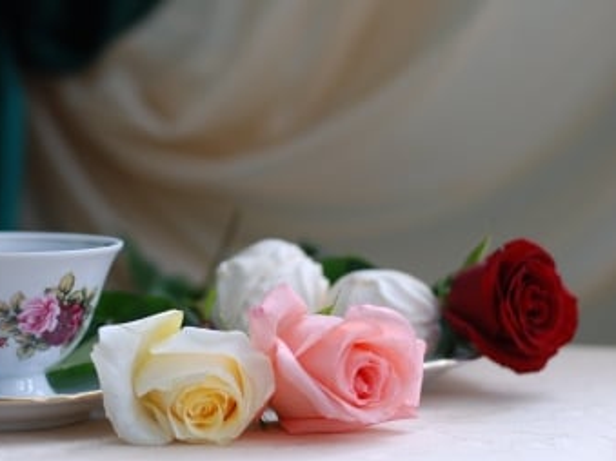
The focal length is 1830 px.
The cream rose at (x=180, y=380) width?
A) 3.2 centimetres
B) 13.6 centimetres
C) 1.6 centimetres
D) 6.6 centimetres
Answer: D
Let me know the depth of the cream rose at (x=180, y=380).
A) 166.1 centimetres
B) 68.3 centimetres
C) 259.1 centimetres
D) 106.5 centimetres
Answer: B
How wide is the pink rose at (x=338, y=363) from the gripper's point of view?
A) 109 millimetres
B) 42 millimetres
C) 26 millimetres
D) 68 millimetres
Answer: D
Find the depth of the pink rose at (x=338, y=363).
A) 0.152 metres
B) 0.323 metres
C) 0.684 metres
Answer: C
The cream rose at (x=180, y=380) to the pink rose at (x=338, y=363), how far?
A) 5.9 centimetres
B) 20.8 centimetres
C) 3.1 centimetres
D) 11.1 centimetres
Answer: A
